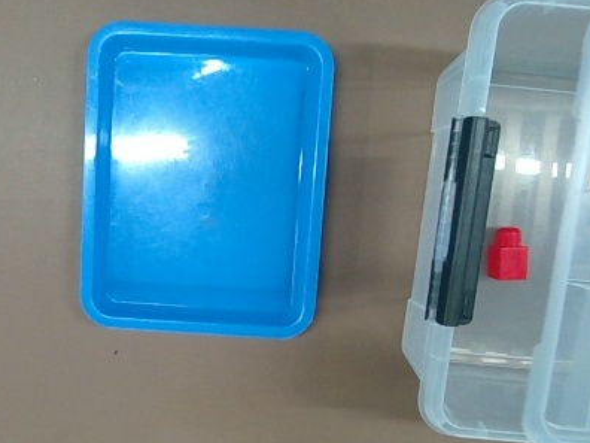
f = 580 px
**Point (75, 436) is how far from the camera?**
65.6 centimetres

**How far would I have to move to get from point (30, 222) to the tray at (201, 319) in a straight line? (Use "missing" if it's out of view.)**
22.8 centimetres

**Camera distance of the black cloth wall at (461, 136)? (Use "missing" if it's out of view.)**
missing

**what's the real distance point (484, 334) to point (546, 55)**
30.8 centimetres

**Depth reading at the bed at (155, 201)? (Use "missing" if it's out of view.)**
missing

